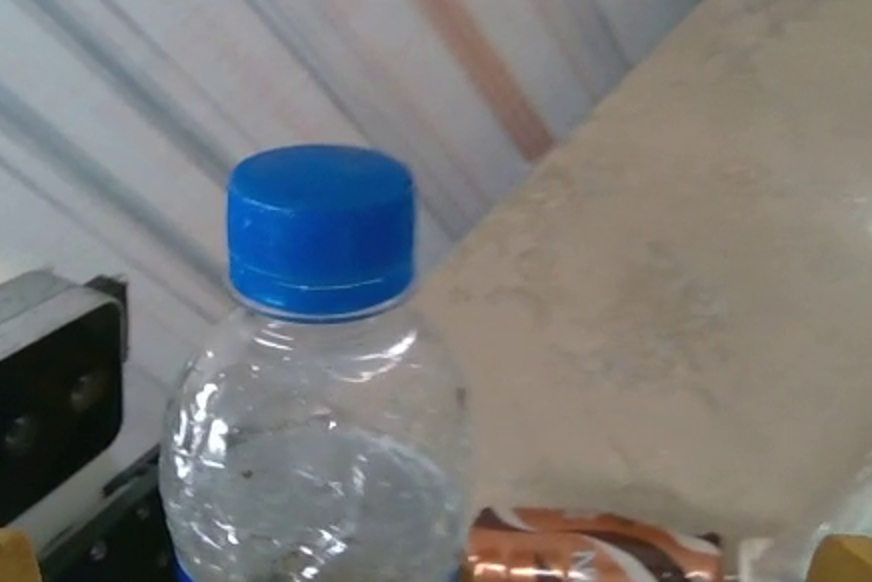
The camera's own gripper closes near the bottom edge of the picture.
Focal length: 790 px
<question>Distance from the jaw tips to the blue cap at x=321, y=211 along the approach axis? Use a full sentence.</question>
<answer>Depth-wise, along the approach, the blue cap at x=321, y=211 lies in front of the fingers by 3.8 cm.</answer>
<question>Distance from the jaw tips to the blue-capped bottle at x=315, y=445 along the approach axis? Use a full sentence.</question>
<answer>Depth-wise, along the approach, the blue-capped bottle at x=315, y=445 lies in front of the fingers by 3.4 cm.</answer>
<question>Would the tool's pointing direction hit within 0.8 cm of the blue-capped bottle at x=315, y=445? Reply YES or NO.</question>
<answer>NO</answer>
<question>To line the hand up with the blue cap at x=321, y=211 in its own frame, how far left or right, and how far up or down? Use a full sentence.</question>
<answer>It's 1.5 cm left and 3.1 cm up in the gripper's frame.</answer>
